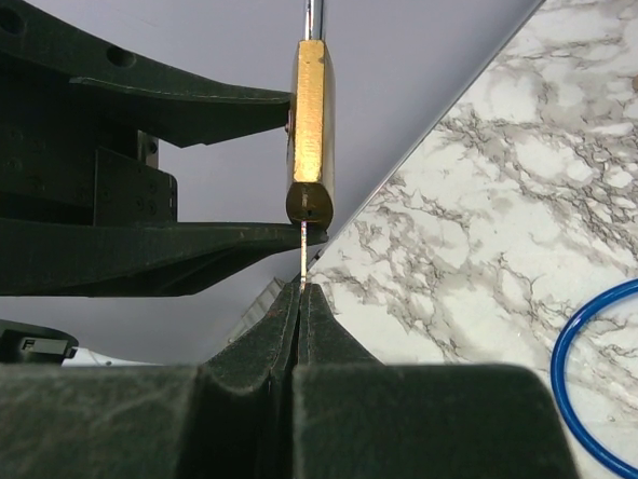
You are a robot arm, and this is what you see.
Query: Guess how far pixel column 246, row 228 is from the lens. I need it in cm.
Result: 16.2 centimetres
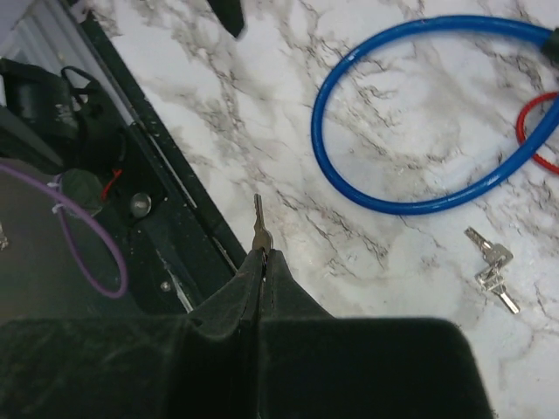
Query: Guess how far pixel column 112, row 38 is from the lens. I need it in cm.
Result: 45.2 centimetres
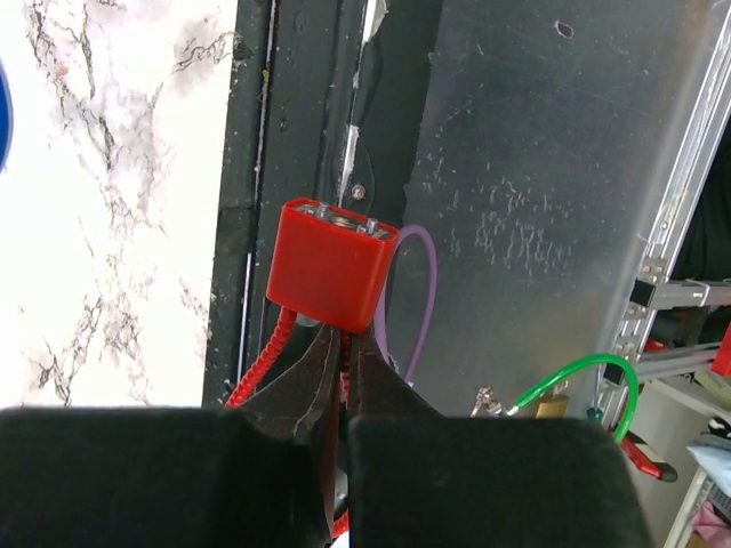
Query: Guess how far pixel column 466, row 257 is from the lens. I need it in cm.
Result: 43.1 centimetres
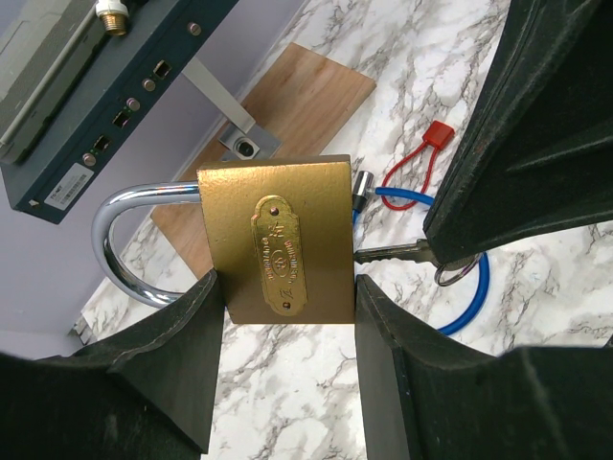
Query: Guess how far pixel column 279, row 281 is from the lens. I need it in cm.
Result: 13.5 centimetres
